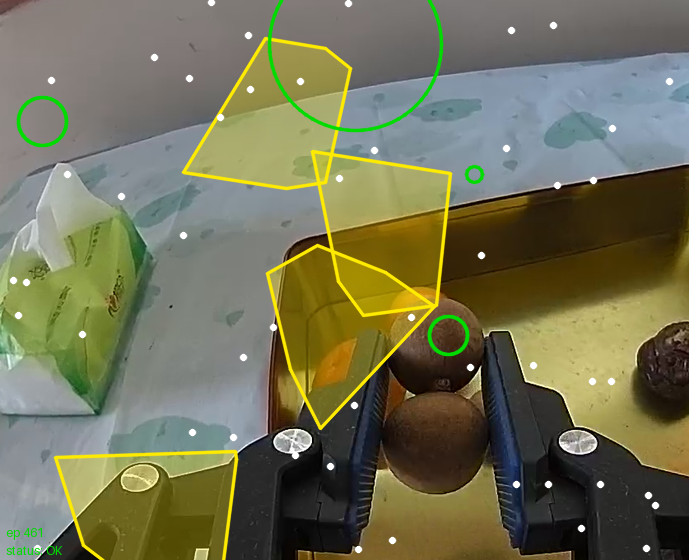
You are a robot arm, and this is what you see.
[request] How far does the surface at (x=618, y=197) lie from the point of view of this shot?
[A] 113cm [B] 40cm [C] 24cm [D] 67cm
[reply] [C]
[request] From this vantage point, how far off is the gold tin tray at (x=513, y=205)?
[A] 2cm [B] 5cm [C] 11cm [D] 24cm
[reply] [D]
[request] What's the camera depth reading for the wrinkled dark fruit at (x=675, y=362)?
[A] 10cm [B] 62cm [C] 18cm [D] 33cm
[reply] [C]
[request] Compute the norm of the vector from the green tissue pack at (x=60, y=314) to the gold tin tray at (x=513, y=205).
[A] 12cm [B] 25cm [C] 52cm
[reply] [B]
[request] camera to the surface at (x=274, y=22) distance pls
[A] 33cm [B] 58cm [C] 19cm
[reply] [B]
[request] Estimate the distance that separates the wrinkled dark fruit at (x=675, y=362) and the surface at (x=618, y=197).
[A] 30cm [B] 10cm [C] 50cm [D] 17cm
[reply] [B]
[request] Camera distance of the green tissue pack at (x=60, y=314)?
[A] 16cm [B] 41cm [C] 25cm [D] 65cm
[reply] [C]
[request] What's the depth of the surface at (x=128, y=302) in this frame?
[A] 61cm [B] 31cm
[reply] [B]
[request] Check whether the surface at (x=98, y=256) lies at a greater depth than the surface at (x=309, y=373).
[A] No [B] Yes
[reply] [B]
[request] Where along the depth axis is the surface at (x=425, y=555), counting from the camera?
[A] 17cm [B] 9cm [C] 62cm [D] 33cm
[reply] [A]
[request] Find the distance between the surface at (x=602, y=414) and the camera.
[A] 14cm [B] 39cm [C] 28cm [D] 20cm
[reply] [D]
